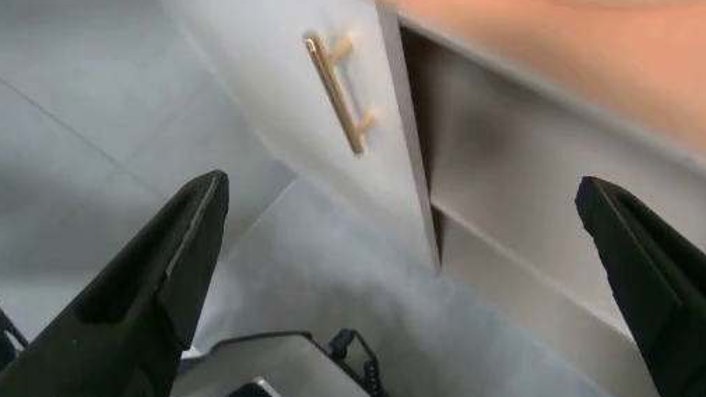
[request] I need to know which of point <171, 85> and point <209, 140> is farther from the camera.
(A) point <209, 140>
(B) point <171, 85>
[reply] A
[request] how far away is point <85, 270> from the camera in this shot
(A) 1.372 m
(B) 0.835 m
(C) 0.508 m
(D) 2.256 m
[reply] B
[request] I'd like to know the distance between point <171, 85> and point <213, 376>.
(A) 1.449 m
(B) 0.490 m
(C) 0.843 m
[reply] B
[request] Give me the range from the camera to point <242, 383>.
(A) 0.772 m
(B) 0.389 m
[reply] A
